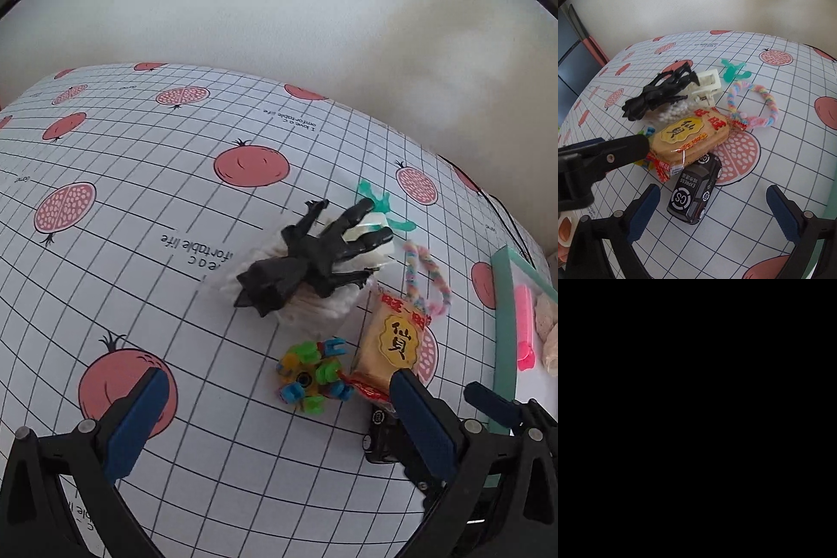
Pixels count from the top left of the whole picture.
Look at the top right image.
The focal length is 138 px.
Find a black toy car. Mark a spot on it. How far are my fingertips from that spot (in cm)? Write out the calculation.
Where the fingertips would meet: pixel (714, 182), depth ≈ 12.9 cm
Black toy car: pixel (695, 187), depth ≈ 10.4 cm
Forward = object depth - fingertip depth = 10.4 - 12.9 = -2.5 cm
Right of the fingertips ≈ -1.5 cm
Down from the fingertips ≈ -0.2 cm
Straight-line distance = sqrt(forward^2 + right^2 + down^2) = sqrt((-2.5)^2 + (-1.5)^2 + (-0.2)^2) = 2.9 cm
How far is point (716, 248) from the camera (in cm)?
9.1
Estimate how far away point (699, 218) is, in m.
0.102
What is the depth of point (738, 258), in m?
0.082
